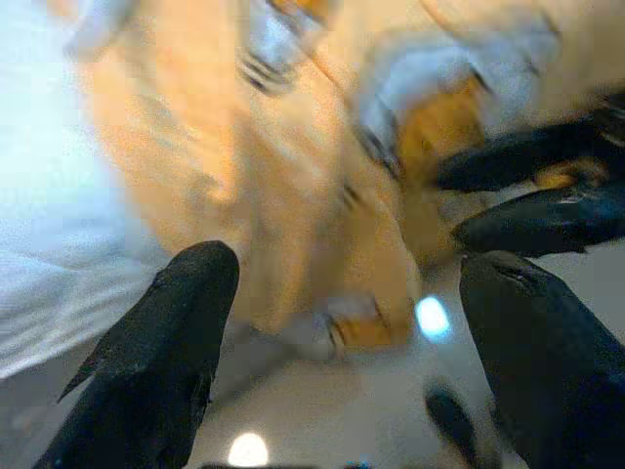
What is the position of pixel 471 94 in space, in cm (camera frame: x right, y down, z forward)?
(15.6, -14.3, 40.2)

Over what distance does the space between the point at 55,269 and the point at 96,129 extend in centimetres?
11.0

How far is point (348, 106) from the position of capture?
331mm

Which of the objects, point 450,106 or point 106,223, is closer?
point 106,223

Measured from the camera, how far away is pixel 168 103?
303 mm

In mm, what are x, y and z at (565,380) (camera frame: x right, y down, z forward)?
(40, 23, 65)

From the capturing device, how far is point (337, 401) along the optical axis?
0.815 m

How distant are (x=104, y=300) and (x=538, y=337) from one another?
33.8 cm

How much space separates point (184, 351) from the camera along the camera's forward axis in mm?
69

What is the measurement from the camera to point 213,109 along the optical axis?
307 mm

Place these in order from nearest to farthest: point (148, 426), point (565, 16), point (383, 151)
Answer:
point (148, 426) → point (383, 151) → point (565, 16)

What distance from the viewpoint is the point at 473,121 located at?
42.7 cm

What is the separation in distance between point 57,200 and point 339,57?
250 millimetres

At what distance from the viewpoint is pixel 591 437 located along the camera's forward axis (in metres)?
0.061

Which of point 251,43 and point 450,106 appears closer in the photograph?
point 251,43

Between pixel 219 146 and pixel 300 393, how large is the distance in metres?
0.649

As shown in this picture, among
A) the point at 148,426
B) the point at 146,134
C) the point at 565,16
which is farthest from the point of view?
the point at 565,16

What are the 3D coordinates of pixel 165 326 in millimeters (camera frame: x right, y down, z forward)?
(-25, 15, 66)

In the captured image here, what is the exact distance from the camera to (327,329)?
1.922ft

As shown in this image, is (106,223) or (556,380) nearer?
(556,380)

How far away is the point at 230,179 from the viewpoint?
1.015 ft

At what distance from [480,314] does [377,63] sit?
0.304 metres
